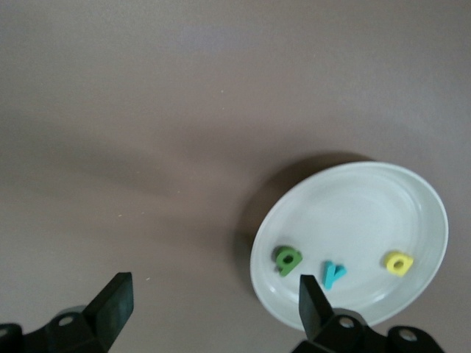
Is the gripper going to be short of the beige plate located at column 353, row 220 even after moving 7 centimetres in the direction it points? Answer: Yes.
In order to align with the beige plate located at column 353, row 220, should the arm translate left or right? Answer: The answer is right.
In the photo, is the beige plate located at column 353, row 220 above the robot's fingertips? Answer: Yes.
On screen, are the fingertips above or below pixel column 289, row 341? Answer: In the 2D image, the fingertips are above pixel column 289, row 341.
